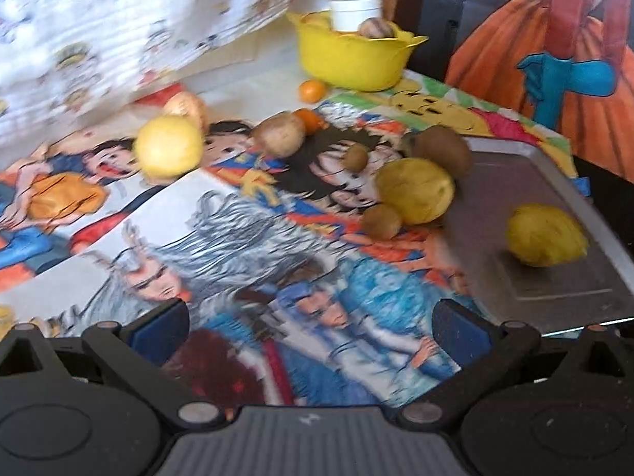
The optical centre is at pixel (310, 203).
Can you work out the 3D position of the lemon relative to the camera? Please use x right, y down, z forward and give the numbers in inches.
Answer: (-4.4, -1.9, 11.4)
